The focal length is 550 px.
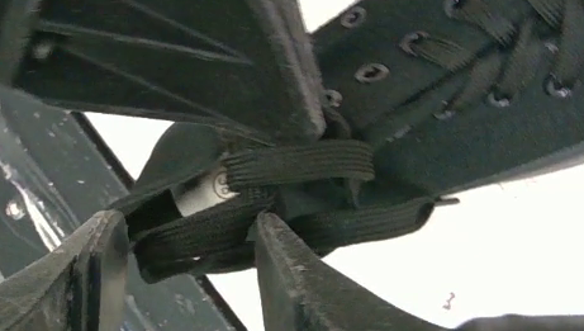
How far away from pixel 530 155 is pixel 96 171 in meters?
0.21

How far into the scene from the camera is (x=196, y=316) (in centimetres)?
29.1

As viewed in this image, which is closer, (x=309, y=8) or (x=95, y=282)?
(x=95, y=282)

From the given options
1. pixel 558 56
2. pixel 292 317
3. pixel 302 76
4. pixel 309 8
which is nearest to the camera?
pixel 292 317

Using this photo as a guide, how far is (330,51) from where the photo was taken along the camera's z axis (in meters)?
0.19

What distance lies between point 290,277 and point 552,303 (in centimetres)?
16.9

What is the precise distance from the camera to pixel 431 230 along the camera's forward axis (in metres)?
0.24

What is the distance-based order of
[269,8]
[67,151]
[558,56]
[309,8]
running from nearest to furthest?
1. [269,8]
2. [558,56]
3. [309,8]
4. [67,151]

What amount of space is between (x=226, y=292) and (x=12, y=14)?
209 millimetres

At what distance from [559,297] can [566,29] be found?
113 millimetres

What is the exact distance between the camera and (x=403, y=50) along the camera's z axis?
0.17m

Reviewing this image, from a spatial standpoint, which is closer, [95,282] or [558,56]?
[95,282]

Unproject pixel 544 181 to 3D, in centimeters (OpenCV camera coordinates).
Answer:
(9.2, 0.6, 22.0)

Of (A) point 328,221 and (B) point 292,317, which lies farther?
(A) point 328,221

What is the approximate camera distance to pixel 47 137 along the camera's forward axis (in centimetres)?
29.9

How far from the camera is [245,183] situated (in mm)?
148

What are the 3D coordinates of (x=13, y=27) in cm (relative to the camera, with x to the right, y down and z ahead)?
(-5.2, -2.6, 9.5)

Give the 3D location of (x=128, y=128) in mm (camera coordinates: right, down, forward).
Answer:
(-86, -19, 279)

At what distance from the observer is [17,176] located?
310 mm

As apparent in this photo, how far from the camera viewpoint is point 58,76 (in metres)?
0.12

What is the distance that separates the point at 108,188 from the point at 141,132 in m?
0.04

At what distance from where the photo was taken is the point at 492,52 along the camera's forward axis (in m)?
0.17

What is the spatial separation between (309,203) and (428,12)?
0.227 feet
